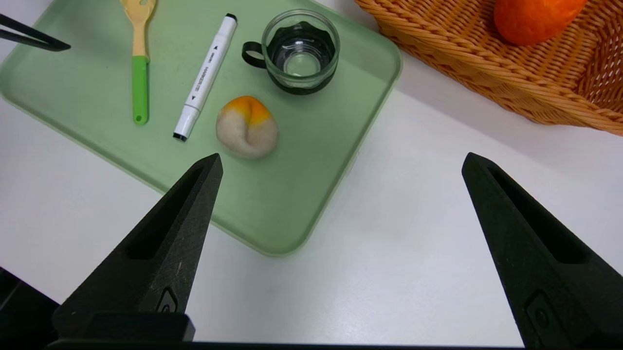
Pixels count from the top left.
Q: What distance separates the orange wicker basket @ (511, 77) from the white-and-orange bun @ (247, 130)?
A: Somewhere around 23.7 centimetres.
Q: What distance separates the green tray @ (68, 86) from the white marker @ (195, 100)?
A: Somewhere around 15.0 centimetres.
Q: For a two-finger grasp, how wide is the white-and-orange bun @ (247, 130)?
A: That'd be about 6.0 centimetres.
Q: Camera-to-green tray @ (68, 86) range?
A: Somewhere near 34.6 centimetres.
